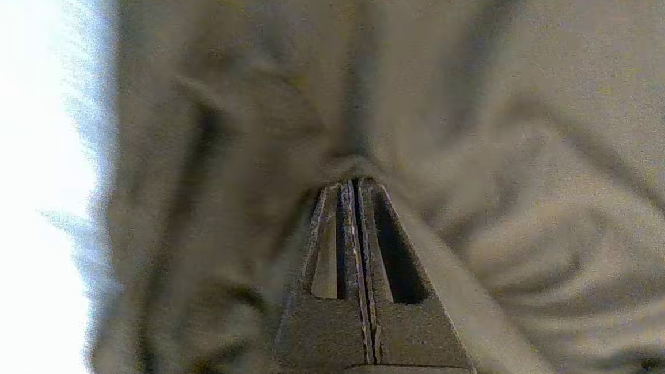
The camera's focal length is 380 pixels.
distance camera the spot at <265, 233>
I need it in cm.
12.6
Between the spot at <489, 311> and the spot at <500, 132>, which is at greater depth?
spot at <489, 311>
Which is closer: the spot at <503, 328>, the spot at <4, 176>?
spot at <4, 176>
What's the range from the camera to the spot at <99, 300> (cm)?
11.3
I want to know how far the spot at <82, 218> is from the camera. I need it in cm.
10.4
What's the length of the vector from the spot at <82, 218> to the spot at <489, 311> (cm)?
16.2
